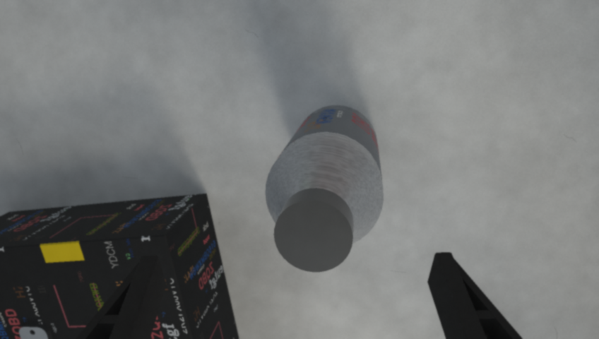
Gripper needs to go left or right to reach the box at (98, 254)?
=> Going by the photo, left.
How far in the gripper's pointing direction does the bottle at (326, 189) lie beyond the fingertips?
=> Estimated 43 mm.
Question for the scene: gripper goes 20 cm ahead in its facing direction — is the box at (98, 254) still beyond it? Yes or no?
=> No
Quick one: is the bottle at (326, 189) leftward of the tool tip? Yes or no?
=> No
